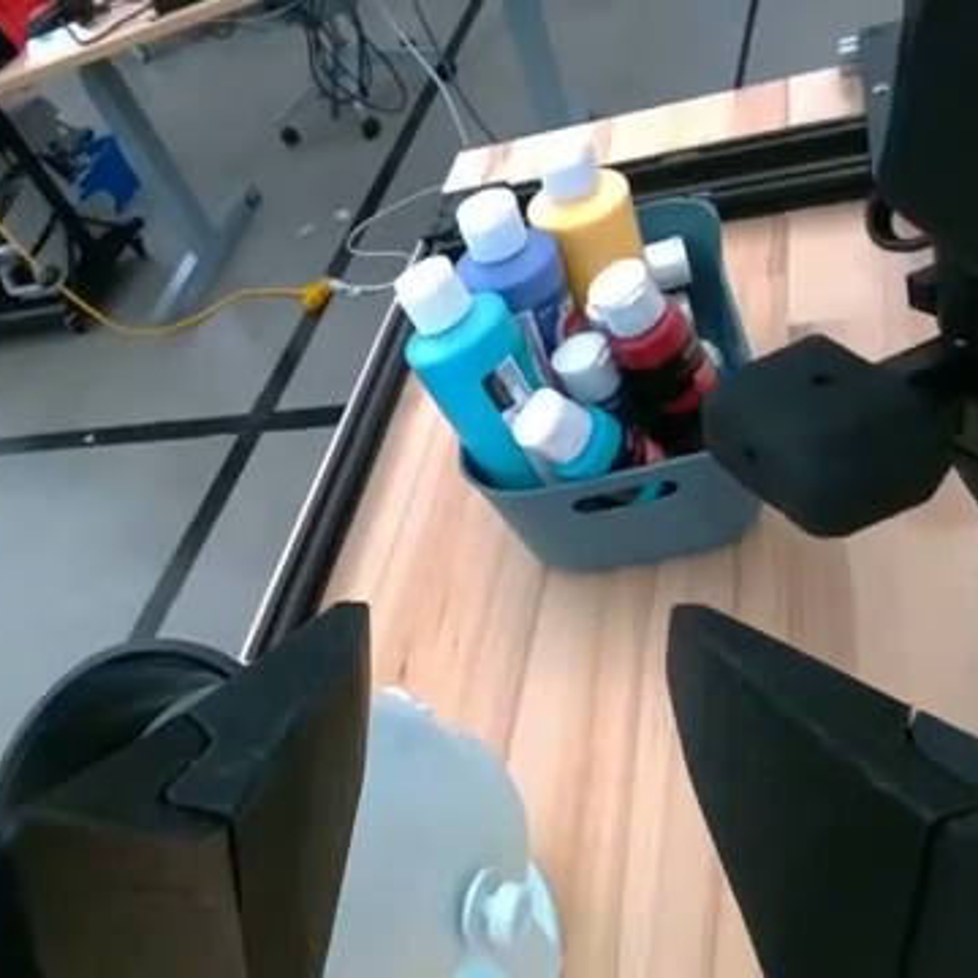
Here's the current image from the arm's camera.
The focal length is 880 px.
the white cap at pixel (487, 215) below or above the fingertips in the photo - above
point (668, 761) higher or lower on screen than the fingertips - lower
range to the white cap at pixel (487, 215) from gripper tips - 12.4 in
